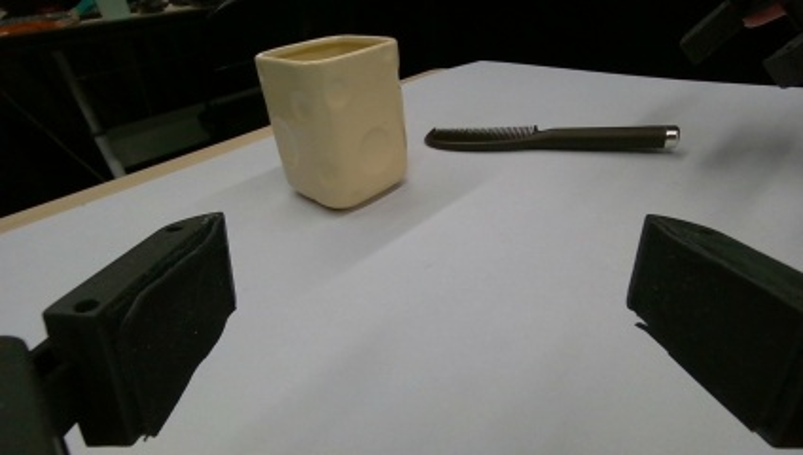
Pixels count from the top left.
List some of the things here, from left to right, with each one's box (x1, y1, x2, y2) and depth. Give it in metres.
cream ceramic cup: [256, 36, 407, 209], 0.266 m
dark comb with handle: [424, 125, 680, 152], 0.341 m

